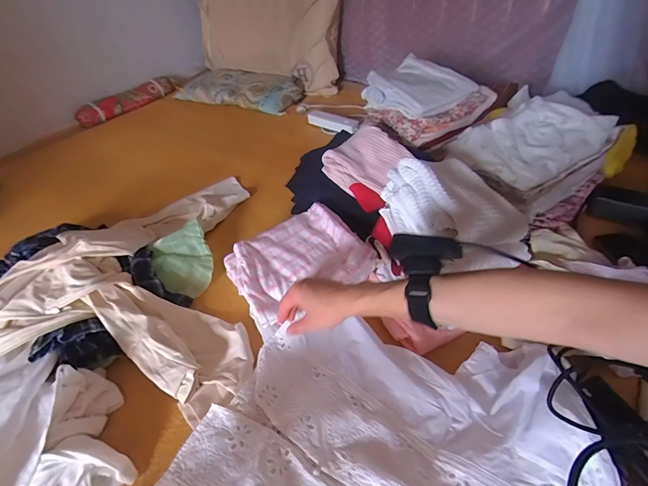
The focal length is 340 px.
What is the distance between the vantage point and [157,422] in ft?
1.57

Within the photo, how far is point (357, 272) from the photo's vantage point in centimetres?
55.9

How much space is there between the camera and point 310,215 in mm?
647

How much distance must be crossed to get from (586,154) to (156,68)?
165.6 centimetres

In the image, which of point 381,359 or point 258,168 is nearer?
point 381,359

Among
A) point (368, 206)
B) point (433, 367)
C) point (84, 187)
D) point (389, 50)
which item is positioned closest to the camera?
point (433, 367)

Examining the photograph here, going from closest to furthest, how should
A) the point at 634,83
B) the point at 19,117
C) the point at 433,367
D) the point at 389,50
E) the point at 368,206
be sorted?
1. the point at 433,367
2. the point at 368,206
3. the point at 634,83
4. the point at 389,50
5. the point at 19,117

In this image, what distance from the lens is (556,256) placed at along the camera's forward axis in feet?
1.88

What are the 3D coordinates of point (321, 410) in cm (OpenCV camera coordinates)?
(-0.4, 22.1, 45.0)

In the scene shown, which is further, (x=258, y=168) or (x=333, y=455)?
(x=258, y=168)

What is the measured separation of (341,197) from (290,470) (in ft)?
1.53

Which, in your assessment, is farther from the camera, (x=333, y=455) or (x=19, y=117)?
(x=19, y=117)

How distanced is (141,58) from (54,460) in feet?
5.28

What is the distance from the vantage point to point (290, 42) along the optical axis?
4.173 ft

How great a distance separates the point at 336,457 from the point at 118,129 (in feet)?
4.14

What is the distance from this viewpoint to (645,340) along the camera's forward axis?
234mm

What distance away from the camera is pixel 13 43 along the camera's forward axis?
1234 millimetres

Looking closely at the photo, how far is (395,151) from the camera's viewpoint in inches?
26.54

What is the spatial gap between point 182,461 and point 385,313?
1.051 ft

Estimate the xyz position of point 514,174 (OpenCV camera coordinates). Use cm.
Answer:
(33.5, -12.0, 59.9)

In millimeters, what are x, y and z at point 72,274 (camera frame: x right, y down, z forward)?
(-433, 55, 589)

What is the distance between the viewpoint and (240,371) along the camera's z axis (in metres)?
0.49

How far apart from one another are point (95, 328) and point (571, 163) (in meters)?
0.87
